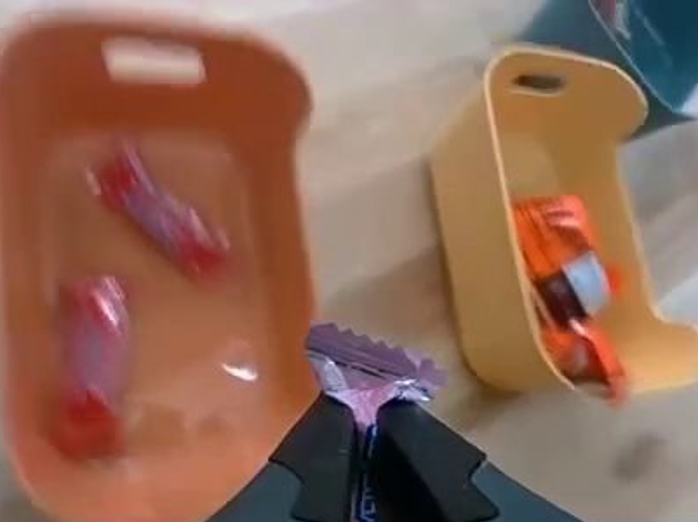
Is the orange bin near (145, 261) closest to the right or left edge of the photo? left
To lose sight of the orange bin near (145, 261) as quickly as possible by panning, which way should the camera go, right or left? right
